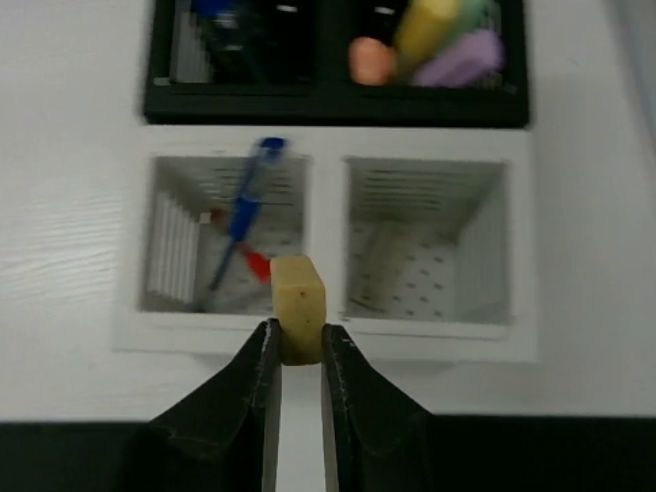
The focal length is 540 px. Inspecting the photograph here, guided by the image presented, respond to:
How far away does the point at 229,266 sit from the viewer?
13.59 inches

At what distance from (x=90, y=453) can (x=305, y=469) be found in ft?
1.100

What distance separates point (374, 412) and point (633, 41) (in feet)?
1.483

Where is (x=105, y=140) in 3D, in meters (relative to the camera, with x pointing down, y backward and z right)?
(-0.079, -0.391, -0.166)

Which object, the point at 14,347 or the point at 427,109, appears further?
the point at 14,347

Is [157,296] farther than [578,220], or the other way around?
[578,220]

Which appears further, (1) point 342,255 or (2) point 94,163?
(2) point 94,163

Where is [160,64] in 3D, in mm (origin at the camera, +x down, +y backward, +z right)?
(-90, -262, -83)

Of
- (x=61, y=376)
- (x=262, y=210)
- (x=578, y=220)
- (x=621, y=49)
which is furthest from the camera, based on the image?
(x=621, y=49)

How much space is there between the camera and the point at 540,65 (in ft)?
1.325

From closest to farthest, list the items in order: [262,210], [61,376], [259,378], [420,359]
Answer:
[259,378]
[420,359]
[262,210]
[61,376]

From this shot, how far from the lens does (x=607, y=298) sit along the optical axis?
36.5 cm

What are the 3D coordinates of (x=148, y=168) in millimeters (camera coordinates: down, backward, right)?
(-37, -252, -86)

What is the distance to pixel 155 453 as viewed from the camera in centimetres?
3.9

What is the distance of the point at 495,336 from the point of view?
0.762 feet

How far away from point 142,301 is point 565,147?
31.0cm

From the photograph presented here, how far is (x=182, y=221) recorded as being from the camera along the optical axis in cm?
27.1

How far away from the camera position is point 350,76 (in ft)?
0.858

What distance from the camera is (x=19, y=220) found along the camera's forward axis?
0.377 m

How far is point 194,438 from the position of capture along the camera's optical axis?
0.070 meters

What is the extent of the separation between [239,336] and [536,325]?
0.129 metres

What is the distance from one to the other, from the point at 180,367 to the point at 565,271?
0.269 metres

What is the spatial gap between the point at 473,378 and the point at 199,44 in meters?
0.265
